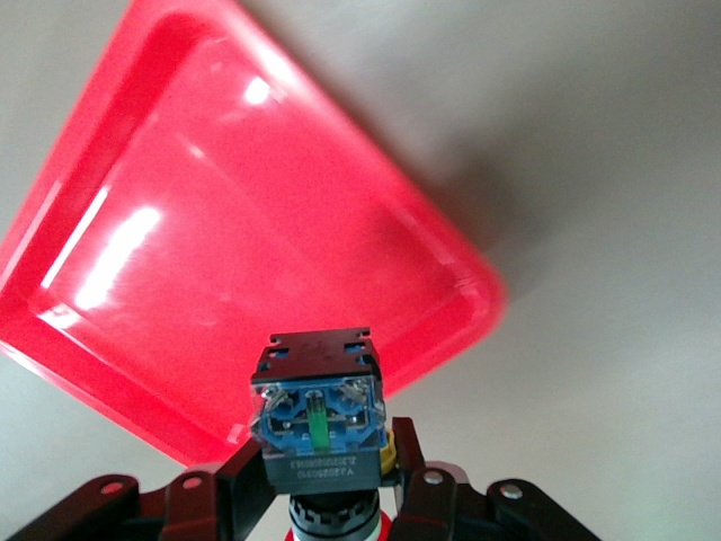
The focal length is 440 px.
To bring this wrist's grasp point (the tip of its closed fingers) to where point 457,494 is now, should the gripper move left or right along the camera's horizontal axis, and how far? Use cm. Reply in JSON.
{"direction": "right", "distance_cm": 3.6}

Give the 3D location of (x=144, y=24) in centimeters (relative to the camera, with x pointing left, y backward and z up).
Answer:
(10.8, -21.3, 12.4)

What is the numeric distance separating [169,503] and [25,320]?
1.129 ft

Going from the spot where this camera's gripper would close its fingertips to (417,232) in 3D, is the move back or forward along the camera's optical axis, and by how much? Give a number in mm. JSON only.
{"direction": "forward", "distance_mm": 113}

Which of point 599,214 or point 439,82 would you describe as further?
point 599,214

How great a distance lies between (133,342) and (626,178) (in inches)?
14.90

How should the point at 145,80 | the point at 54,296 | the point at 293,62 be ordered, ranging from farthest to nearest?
the point at 54,296, the point at 145,80, the point at 293,62

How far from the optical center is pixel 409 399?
0.36 metres

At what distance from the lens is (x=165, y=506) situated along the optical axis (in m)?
0.10

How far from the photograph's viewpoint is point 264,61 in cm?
21.4

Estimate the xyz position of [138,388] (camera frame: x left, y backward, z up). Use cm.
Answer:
(20.2, -38.8, -10.1)

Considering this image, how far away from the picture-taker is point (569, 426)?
34.9cm

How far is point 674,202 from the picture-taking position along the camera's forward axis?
250 mm

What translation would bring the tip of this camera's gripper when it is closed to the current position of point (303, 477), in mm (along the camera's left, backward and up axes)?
(6, 44, 6)

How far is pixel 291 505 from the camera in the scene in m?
0.13

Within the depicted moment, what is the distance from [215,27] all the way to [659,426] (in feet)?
1.33

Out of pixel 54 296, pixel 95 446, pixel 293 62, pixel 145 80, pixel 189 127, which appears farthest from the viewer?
pixel 95 446

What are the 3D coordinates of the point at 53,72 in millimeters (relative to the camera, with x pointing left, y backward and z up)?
(185, -257, 121)

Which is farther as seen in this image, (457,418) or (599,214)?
(457,418)

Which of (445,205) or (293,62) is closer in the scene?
(293,62)

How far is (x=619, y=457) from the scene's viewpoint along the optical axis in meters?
0.36

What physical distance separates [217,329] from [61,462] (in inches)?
11.91

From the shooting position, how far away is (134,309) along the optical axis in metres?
0.34

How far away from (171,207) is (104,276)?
91mm

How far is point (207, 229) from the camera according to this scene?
11.69 inches

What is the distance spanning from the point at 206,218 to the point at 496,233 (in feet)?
0.62

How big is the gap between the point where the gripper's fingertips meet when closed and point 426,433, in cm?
23.1
